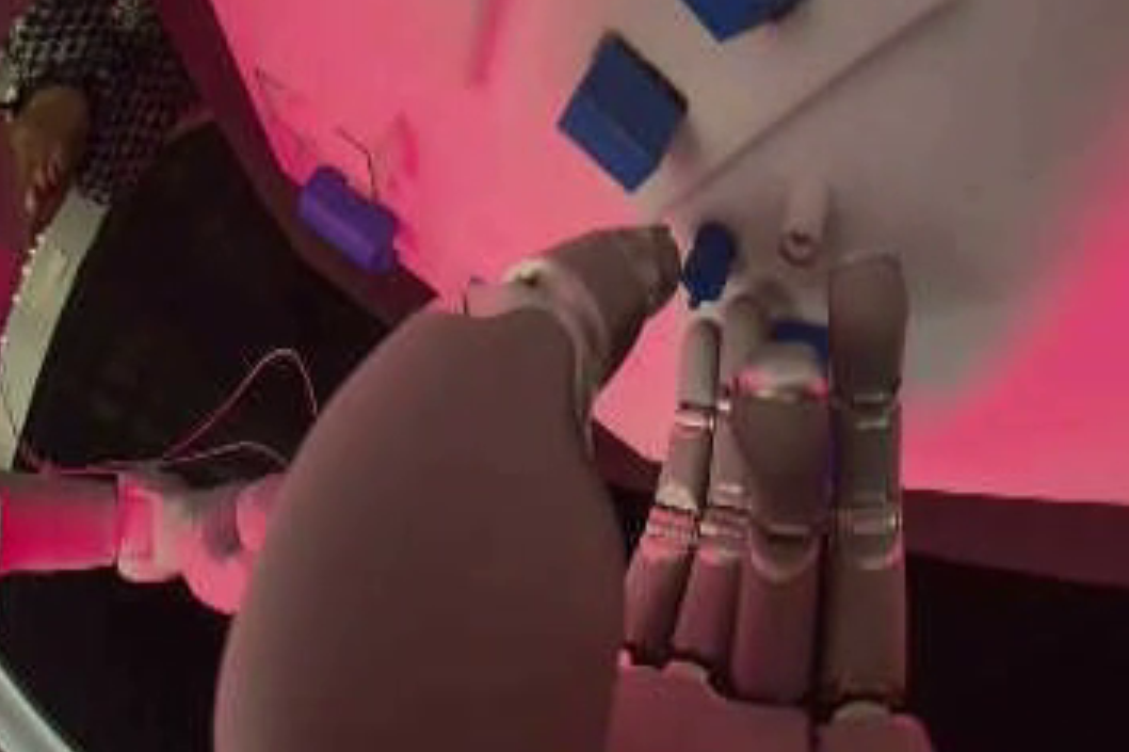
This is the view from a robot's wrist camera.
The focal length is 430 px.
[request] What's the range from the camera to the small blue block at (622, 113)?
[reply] About 78mm
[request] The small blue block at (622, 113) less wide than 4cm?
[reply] Yes
